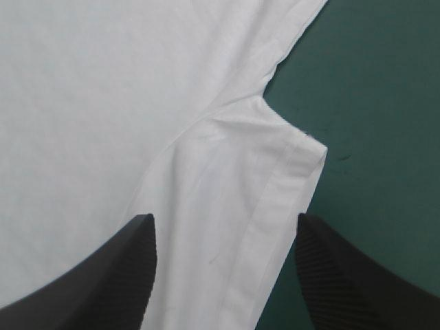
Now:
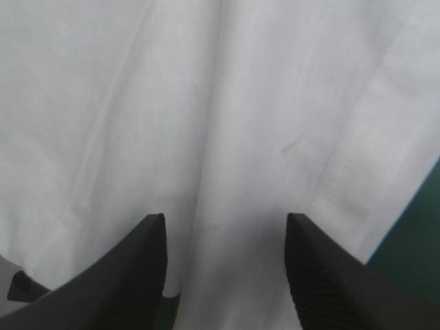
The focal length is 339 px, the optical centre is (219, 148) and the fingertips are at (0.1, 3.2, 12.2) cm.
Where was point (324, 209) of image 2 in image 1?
[233, 294]
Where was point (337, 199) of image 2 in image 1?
[238, 288]
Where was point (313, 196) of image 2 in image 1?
[227, 288]
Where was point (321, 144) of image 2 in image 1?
[228, 257]
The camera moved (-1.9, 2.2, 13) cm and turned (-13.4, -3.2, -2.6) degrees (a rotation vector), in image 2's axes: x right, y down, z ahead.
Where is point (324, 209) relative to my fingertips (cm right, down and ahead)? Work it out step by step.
Match in image 1: (233, 294)
Lens distortion: small
Without the rotation = (233, 294) rotated by (13.4, 3.2, 2.6) degrees = (246, 208)
Shift in x = 246 − 324 = -78 px
Pixels from centre = 246 − 219 = 27 px
Depth = (focal length × move right − pixels from centre × move ahead) / shift = (339 × (-1.9) − 27 × 13) / (-78) = (-644.1 − 351) / (-78) = -995.1 / (-78) = 12.8 cm
Right of the camera = (x − centre x) × depth / focal length = (324 − 219) × 12.8 / 339 = 4.0 cm
Down from the camera = (y − centre y) × depth / focal length = (209 − 148) × 12.8 / 339 = 2.3 cm
Offset = (right, down, depth) − fingertips = (4.0, 2.3, 12.8) − (0.1, 3.2, 12.2) = (3.9, -0.9, 0.6) cm
Between the fingers? maybe
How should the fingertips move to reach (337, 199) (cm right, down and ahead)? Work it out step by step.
Match in image 1: (238, 288)
Lens distortion: small
Without the rotation = (238, 288) rotated by (13.4, 3.2, 2.6) degrees = (251, 203)
Shift in x = 251 − 337 = -86 px
Pixels from centre = 251 − 219 = 32 px
Depth = (focal length × move right − pixels from centre × move ahead) / shift = (339 × (-1.9) − 32 × 13) / (-86) = (-644.1 − 416) / (-86) = -1060.1 / (-86) = 12.3 cm
Right of the camera = (x − centre x) × depth / focal length = (337 − 219) × 12.3 / 339 = 4.3 cm
Down from the camera = (y − centre y) × depth / focal length = (199 − 148) × 12.3 / 339 = 1.9 cm
Offset = (right, down, depth) − fingertips = (4.3, 1.9, 12.3) − (0.1, 3.2, 12.2) = (4.2, -1.3, 0.1) cm
Between the fingers? maybe
